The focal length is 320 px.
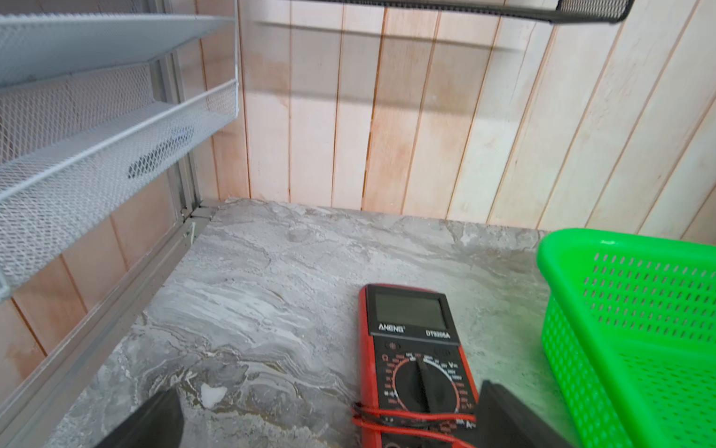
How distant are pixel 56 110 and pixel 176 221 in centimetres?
19.9

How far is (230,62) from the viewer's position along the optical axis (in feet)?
1.330

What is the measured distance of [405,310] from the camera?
0.291m

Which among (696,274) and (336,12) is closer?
(696,274)

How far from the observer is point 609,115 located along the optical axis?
447mm

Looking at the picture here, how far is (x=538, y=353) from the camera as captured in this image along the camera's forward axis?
314mm

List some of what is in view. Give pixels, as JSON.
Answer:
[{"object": "white wire rack", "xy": [31, 165]}]

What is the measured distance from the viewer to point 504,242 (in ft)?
1.518

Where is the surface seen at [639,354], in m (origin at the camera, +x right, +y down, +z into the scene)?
(0.259, 0.112, 0.320)

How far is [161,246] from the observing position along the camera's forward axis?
38.7cm

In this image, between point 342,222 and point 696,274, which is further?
point 342,222

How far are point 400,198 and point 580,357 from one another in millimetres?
305

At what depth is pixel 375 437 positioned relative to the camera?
0.202m

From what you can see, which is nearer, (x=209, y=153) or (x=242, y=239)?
(x=242, y=239)

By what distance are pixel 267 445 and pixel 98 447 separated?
184mm

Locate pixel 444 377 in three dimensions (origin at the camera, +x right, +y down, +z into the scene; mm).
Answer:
(64, 108, 246)

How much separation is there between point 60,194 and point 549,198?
56.4cm

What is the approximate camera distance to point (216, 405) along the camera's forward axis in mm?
234
